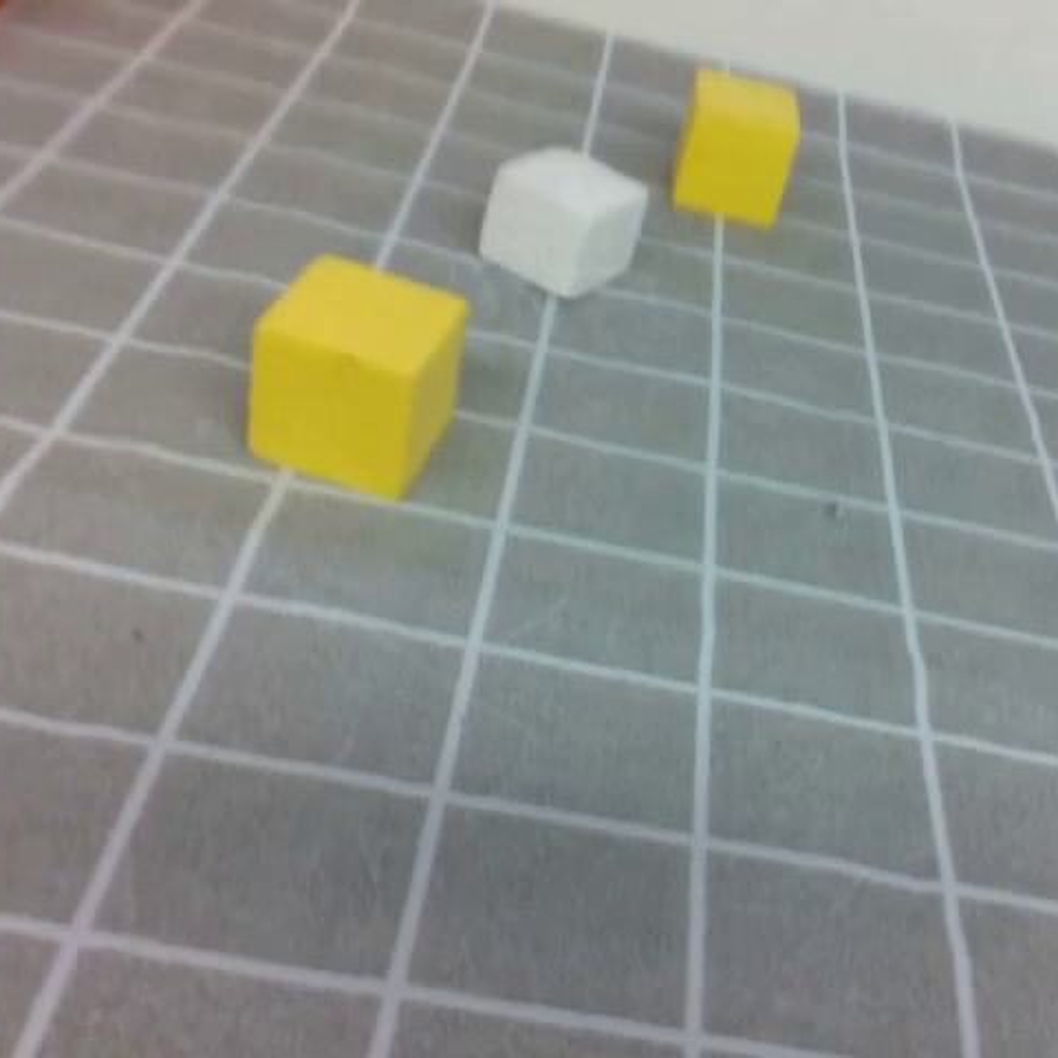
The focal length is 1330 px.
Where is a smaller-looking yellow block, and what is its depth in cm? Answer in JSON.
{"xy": [735, 148], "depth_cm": 45.0}
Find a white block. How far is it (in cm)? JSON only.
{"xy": [560, 219], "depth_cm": 38.2}
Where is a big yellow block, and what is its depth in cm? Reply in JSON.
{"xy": [360, 373], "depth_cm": 28.8}
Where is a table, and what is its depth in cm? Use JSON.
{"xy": [854, 660], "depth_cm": 31.2}
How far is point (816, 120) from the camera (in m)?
0.554
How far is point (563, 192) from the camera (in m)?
0.383
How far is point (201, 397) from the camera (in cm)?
32.3
